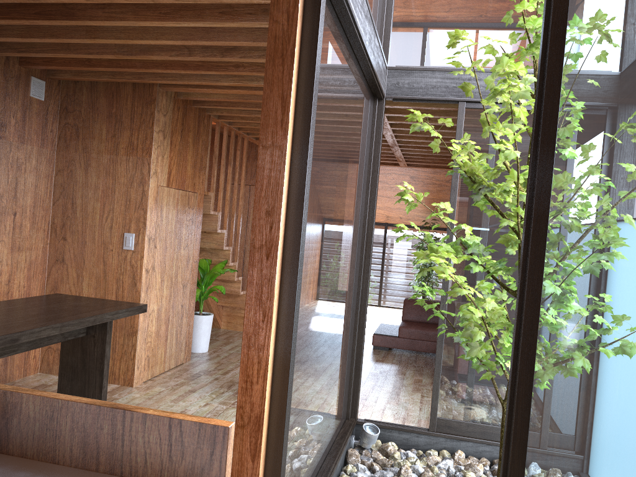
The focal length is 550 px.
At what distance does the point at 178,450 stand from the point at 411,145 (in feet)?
16.6

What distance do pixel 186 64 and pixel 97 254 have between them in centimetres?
165

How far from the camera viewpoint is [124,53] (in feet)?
11.2

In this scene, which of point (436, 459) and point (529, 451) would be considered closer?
point (529, 451)

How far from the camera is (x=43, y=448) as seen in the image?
3.67ft

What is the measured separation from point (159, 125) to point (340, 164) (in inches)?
79.5

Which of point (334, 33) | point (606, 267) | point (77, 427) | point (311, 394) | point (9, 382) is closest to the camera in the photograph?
point (77, 427)

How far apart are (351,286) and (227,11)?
179 centimetres

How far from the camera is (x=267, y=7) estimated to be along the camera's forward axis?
2651mm

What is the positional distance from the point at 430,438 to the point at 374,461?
424mm

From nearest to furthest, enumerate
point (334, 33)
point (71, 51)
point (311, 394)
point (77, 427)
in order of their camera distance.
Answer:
1. point (77, 427)
2. point (334, 33)
3. point (311, 394)
4. point (71, 51)

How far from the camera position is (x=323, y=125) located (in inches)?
93.1

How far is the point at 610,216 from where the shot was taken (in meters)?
1.65

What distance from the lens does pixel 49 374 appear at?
4.34 m

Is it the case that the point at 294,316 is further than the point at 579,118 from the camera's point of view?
Yes

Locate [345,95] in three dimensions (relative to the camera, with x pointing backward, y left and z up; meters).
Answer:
(-2.77, -0.09, 0.74)

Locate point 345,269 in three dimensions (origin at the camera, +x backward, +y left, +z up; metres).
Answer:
(-3.25, -0.11, -0.17)

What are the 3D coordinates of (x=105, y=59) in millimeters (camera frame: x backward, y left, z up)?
(-3756, 1508, 1244)

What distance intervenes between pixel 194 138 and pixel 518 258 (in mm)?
3150

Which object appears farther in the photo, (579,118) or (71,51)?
(71,51)

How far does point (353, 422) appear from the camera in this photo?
150 inches

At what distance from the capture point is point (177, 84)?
13.6 ft

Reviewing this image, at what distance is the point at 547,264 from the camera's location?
1.69m
